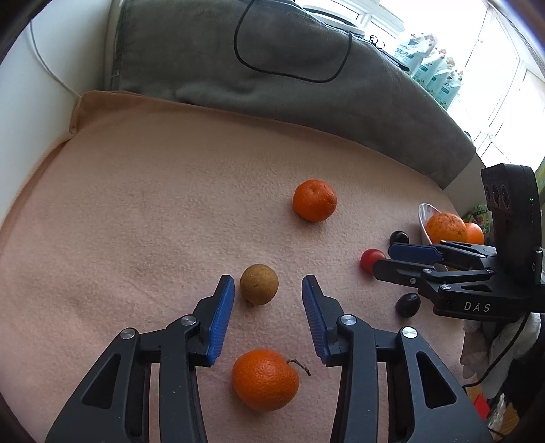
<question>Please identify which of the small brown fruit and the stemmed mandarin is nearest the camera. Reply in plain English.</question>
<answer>That's the stemmed mandarin.</answer>
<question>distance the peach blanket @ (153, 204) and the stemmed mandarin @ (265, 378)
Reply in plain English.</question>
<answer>14.9 centimeters</answer>
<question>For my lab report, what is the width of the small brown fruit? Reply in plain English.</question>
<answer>My estimate is 2.4 centimeters.</answer>
